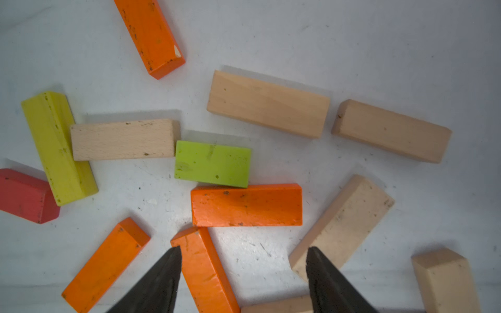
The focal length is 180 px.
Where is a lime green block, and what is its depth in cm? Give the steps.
Location: (206, 163)
Edge pixels: (175, 160), (249, 168)
Apparent size = sqrt((249 - 175)**2 + (168 - 160)**2) = 74 px
True size ~ 6.0 cm
Distance from the camera = focal length * true size / apparent size = 180 * 6.0 / 74 = 14.6 cm
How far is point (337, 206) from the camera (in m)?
0.139
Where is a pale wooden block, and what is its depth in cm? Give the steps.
Location: (291, 110)
Edge pixels: (211, 90), (325, 119)
Apparent size = sqrt((325 - 211)**2 + (119 - 90)**2) = 118 px
True size ~ 9.0 cm
Distance from the camera = focal length * true size / apparent size = 180 * 9.0 / 118 = 13.7 cm
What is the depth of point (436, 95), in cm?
13.7
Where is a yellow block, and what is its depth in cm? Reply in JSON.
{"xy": [47, 112], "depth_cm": 14.8}
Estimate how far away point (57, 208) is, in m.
0.166
